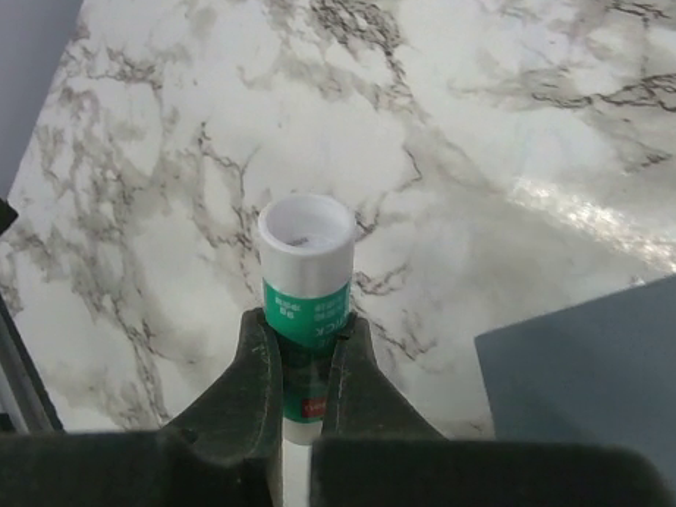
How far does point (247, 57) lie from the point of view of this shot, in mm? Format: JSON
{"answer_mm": 316}

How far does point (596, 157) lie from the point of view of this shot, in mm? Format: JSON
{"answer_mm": 182}

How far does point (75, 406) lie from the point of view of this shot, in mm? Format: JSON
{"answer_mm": 372}

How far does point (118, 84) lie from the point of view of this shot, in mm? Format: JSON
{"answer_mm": 415}

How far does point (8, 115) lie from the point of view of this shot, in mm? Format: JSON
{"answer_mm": 517}

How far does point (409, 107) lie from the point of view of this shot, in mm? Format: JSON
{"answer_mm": 235}

